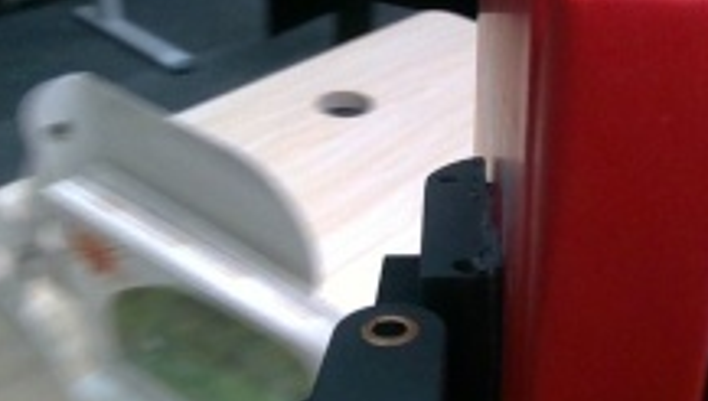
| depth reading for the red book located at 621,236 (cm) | 5.1 |
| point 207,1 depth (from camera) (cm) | 250.0 |
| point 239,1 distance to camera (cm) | 250.7 |
